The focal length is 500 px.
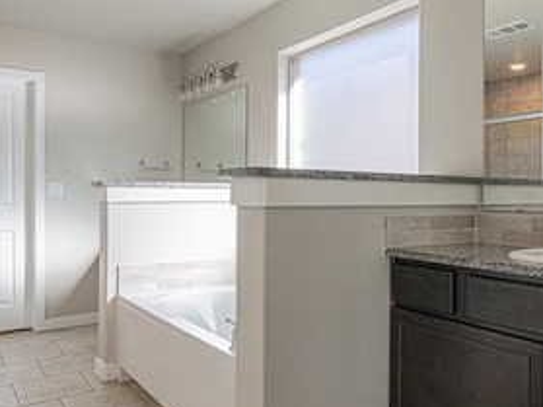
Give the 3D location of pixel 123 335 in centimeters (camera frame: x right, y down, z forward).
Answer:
(-83, 74, 282)

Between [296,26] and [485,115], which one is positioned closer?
[485,115]

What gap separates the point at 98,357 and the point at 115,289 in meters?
0.52

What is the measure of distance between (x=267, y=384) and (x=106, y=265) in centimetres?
161

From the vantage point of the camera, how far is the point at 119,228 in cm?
287

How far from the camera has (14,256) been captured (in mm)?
4013

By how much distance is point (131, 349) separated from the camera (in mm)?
2709

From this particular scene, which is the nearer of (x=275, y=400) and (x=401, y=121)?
(x=275, y=400)

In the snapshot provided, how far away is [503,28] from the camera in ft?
6.85

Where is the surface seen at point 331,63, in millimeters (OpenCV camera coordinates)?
(381, -896, 3194)

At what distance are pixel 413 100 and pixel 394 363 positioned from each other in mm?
1442

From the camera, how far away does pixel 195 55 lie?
446 centimetres

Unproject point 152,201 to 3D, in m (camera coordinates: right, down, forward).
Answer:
(-0.71, -0.01, 2.97)

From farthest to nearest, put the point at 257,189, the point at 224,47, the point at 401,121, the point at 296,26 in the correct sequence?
the point at 224,47 → the point at 296,26 → the point at 401,121 → the point at 257,189

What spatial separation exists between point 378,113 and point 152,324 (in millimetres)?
1696

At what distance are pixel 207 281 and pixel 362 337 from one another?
1.52 metres

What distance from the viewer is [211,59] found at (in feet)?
13.8

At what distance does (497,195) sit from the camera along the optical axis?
2.15 meters

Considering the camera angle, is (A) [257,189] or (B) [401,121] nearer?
(A) [257,189]

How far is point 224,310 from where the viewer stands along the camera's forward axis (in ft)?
9.53

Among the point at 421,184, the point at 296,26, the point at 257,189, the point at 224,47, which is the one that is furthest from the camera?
the point at 224,47

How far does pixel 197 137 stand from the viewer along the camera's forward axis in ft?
14.7

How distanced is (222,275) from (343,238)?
158cm
